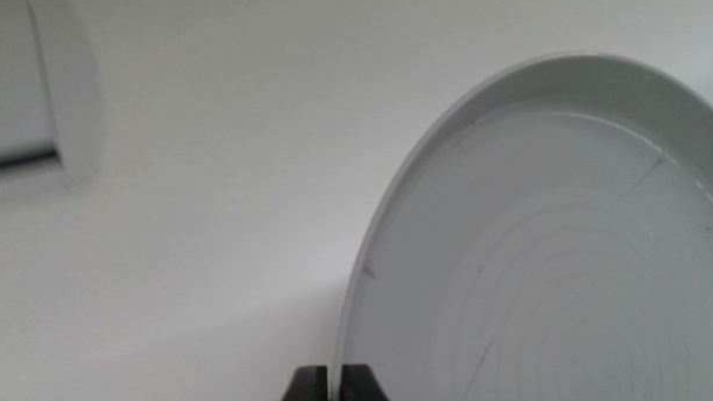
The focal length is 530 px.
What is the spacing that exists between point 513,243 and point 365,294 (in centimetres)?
4.1

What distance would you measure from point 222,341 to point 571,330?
17.1 centimetres

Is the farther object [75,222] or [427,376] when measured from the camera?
[75,222]

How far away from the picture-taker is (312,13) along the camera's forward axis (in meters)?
0.302

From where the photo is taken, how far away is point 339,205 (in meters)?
0.284

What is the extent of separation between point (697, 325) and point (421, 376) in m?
0.093

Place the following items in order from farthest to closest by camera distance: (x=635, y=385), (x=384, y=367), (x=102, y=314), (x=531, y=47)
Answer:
1. (x=531, y=47)
2. (x=102, y=314)
3. (x=635, y=385)
4. (x=384, y=367)

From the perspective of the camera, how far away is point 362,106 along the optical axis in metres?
0.294

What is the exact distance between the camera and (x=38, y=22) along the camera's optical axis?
0.949 ft

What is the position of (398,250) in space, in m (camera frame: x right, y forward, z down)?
(0.010, 0.132, 0.012)

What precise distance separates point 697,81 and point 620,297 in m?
0.198

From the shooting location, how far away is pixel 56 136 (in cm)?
28.2

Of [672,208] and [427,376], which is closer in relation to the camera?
[427,376]

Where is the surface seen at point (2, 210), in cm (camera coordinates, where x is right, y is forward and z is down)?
(-17.9, 27.0, 0.5)

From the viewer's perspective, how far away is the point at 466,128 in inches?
5.37

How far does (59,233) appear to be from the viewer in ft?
0.883

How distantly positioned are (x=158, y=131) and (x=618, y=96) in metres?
0.226

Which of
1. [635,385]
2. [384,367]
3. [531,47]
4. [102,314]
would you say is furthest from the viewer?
[531,47]

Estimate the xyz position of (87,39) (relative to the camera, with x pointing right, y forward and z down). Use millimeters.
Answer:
(-146, 290, -87)

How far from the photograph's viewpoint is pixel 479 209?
5.31 inches

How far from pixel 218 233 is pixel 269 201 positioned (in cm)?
3.1

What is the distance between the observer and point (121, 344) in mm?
256

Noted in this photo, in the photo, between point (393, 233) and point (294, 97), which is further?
point (294, 97)
